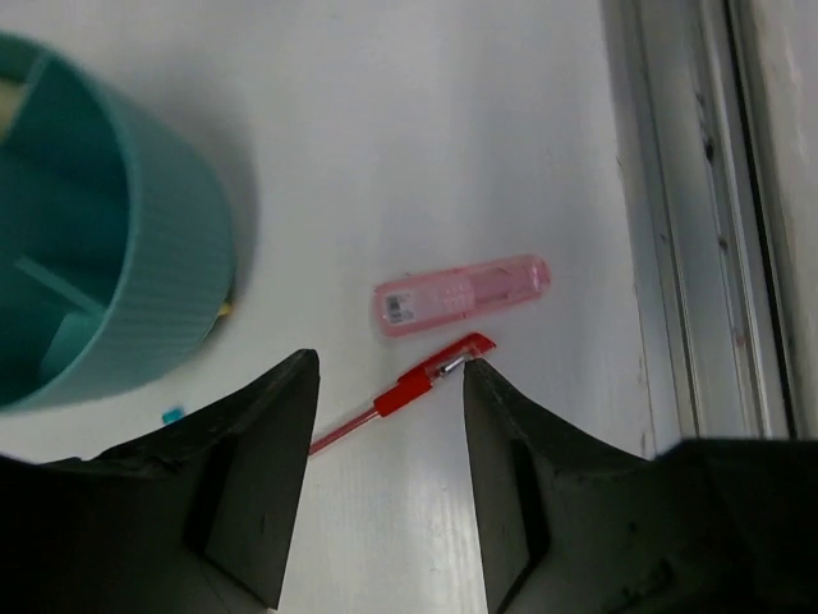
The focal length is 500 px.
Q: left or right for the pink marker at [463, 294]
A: right
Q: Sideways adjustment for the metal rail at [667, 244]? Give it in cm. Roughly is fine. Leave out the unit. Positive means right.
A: +13
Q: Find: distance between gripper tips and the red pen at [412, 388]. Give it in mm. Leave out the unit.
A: 97
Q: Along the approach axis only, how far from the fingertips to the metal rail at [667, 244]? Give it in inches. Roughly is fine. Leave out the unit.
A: 4
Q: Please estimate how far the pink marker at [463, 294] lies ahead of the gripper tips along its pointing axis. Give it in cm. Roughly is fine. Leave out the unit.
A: 8
